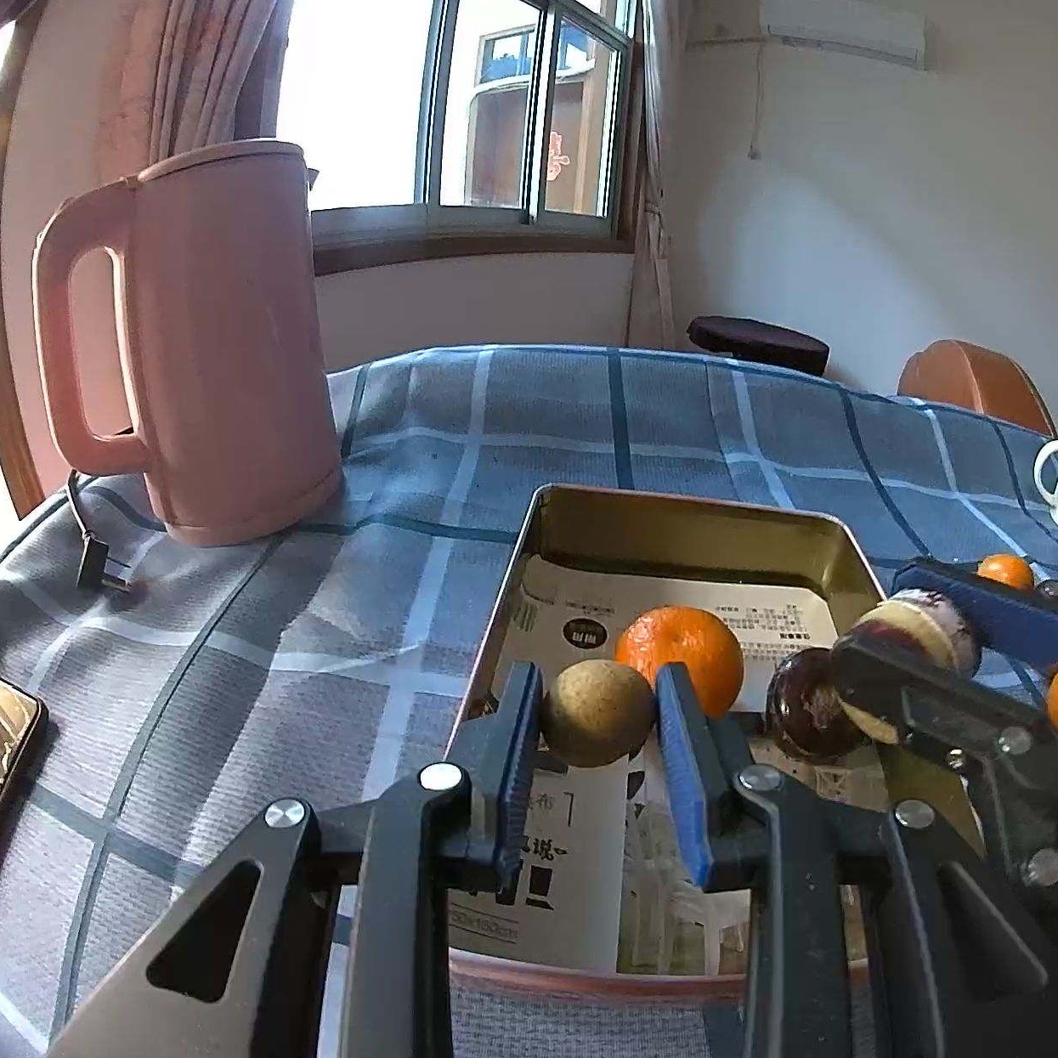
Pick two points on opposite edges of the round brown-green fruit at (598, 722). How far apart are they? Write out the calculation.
Real size ≈ 2.4 cm
Endpoints: (598, 659), (598, 766)
Size in pixels = 766 - 659 = 107 px
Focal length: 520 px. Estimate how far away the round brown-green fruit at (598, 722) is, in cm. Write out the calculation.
Distance = focal length * real size / size in pixels = 520 * 2.4 / 107 = 11.7 cm
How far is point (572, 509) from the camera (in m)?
0.24
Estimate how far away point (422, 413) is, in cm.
36.7
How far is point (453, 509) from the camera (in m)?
0.29
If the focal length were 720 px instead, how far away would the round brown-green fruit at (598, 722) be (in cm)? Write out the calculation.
Distance = focal length * real size / size in pixels = 720 * 2.4 / 107 = 16.1 cm
